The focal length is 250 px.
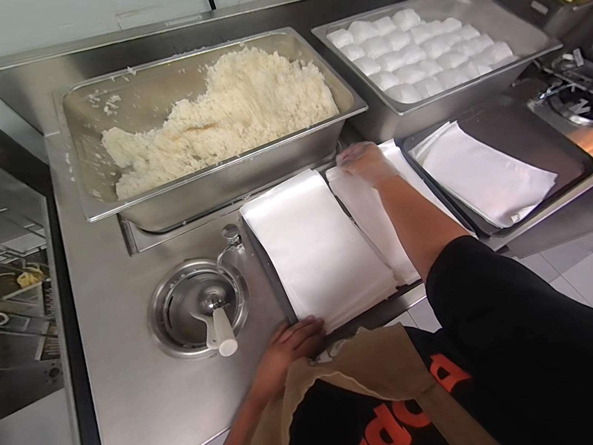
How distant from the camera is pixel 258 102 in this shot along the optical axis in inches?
23.58

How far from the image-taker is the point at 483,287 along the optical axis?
0.299 metres

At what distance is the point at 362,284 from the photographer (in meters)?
0.459

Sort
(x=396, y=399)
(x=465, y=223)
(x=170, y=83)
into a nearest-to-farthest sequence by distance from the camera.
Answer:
(x=396, y=399)
(x=465, y=223)
(x=170, y=83)

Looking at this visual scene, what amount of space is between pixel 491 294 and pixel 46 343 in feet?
2.753

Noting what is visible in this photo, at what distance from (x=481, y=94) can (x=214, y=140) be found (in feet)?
2.335

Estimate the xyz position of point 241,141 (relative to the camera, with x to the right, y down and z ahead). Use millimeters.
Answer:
(-126, -185, 577)

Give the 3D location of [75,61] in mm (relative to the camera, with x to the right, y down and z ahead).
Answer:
(-561, -410, 637)

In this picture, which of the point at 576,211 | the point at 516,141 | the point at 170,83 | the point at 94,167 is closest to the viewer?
the point at 94,167

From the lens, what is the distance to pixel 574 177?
597mm

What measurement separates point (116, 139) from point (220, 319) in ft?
1.563

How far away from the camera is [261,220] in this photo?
50.2cm

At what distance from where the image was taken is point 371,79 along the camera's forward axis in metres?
0.514

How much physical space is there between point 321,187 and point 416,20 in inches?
20.15

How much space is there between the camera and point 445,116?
656 millimetres

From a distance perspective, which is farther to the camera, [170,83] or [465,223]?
[170,83]

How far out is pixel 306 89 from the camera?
21.18 inches

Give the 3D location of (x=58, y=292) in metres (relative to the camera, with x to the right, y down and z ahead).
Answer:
(-0.465, 0.136, 0.490)

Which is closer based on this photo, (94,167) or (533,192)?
(94,167)

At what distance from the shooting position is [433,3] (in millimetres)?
737

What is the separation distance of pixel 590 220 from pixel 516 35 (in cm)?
79.6

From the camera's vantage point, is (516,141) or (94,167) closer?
(94,167)

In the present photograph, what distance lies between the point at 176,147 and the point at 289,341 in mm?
468
